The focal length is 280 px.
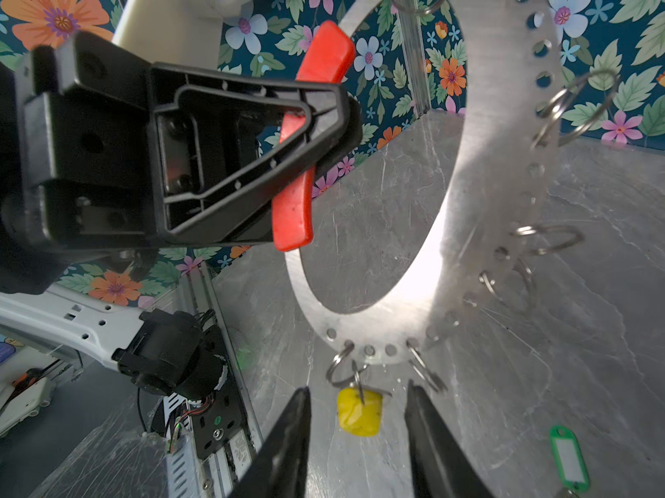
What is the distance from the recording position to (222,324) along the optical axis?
0.55 metres

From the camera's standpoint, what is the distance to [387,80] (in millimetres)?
744

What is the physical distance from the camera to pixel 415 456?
65 millimetres

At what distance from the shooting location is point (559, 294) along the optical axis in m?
0.34

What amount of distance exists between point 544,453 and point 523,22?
1.117 feet

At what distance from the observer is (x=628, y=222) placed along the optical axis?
13.80 inches

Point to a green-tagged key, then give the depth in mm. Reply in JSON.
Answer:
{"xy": [569, 459], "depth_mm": 246}

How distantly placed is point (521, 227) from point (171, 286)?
0.77 m

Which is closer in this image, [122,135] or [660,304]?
[122,135]

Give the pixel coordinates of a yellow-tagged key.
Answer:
[359, 411]

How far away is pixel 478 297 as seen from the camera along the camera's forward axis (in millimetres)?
85

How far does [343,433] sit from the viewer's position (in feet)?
1.13

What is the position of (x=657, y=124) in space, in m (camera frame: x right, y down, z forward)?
(0.528, -0.190, 0.402)

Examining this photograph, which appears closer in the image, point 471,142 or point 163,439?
point 471,142

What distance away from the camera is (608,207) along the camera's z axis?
1.234 ft

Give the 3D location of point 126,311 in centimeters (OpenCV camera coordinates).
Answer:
(-25.3, 7.2, 37.5)

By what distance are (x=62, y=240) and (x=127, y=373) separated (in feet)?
1.15

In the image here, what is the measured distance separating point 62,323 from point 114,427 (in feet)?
0.80

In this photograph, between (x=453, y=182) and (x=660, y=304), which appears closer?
(x=453, y=182)
